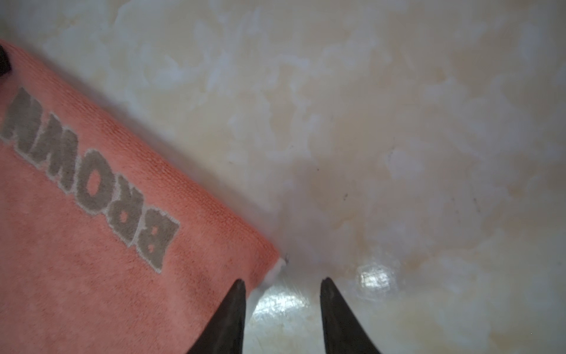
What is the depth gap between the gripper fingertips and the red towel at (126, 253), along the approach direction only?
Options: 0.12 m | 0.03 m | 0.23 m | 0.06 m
0.03 m
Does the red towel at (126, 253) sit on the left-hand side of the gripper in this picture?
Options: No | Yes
Yes
